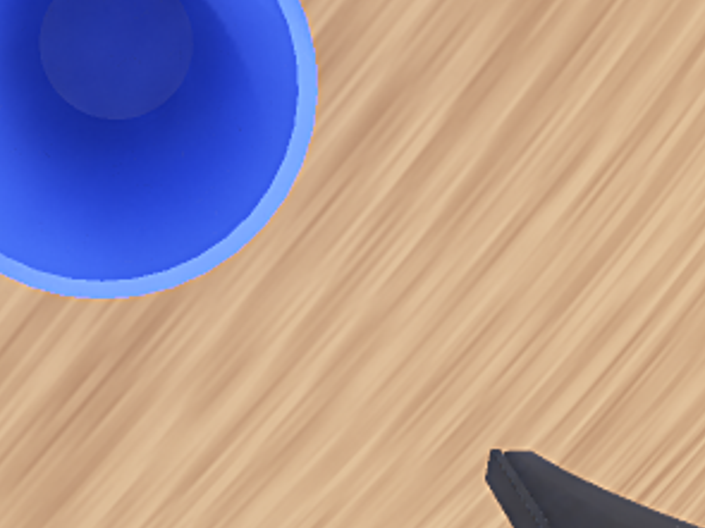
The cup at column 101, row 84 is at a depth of 23.6 centimeters.
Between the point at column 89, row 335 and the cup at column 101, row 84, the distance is 7.4 centimeters.
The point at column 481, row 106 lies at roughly 26.6 centimeters from the camera.
